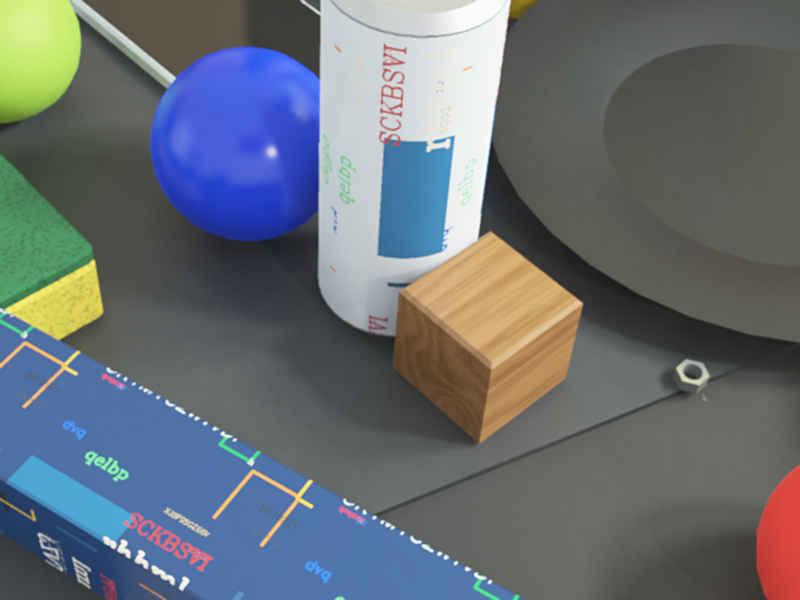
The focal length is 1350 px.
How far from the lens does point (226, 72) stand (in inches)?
17.47

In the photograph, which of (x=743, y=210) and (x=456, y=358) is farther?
(x=743, y=210)

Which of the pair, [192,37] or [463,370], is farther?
[192,37]

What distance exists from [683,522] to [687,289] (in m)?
0.08

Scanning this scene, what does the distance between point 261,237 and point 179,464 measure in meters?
0.11

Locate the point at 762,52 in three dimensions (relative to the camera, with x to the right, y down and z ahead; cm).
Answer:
(15.2, -10.4, 56.7)

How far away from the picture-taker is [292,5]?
56.4 cm

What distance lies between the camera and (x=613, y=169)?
0.51 metres

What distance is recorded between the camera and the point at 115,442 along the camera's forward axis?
381 millimetres

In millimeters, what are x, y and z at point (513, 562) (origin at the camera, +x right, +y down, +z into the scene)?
(34, 79, 407)

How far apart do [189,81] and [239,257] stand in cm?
6.7

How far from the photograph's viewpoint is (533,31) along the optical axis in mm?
548

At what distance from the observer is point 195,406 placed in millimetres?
436

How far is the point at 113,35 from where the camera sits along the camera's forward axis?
1.797 feet

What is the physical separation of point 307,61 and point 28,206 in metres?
0.14

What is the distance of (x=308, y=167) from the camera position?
0.45 meters

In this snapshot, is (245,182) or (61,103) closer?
(245,182)
